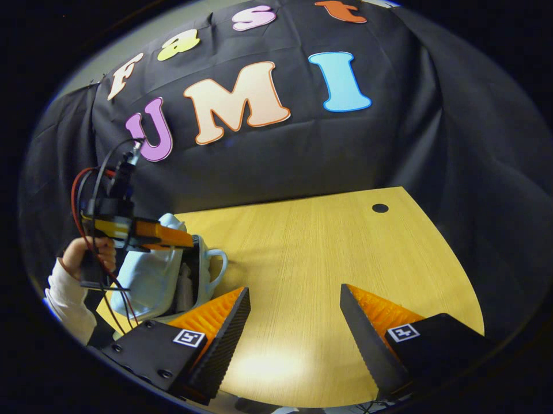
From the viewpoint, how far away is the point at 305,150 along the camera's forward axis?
2.085ft

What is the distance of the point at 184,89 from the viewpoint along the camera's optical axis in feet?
1.764

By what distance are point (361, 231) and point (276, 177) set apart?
392 mm

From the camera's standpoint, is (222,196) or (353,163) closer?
(353,163)

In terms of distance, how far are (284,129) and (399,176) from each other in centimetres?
50.6

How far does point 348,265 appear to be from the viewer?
15.60 inches

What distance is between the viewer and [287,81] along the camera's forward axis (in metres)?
0.509

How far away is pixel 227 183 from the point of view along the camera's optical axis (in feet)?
2.480

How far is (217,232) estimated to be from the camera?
0.675m

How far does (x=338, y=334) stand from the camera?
0.250 metres

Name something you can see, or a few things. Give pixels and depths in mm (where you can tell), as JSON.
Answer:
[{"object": "tabletop", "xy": [328, 241], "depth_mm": 492}, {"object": "suitcase", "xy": [155, 276]}]

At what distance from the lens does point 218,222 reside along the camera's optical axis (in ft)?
2.443

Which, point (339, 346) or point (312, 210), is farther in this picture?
point (312, 210)

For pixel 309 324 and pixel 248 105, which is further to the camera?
pixel 248 105

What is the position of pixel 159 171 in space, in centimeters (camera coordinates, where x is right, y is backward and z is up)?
(-57.0, -75.1, 19.6)

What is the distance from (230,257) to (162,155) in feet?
1.971

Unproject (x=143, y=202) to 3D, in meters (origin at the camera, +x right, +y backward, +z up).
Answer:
(-0.790, -0.884, 0.040)

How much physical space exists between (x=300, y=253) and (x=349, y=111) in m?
0.557
